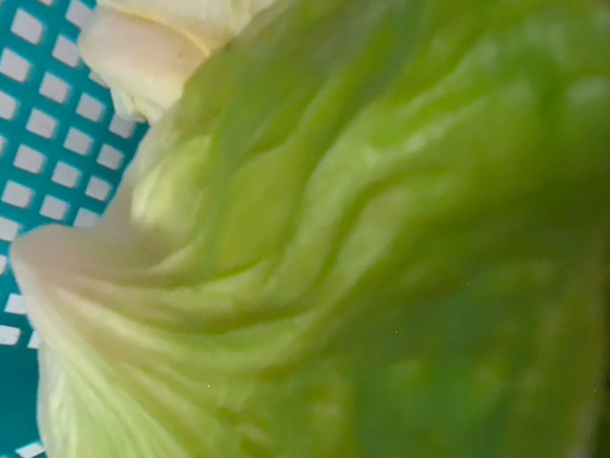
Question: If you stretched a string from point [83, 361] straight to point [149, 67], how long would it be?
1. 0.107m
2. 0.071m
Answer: 2

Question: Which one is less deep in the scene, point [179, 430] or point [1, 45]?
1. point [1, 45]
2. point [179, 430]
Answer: 2

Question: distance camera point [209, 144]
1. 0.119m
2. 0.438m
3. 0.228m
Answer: 1

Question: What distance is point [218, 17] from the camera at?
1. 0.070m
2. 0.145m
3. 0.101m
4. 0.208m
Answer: 2

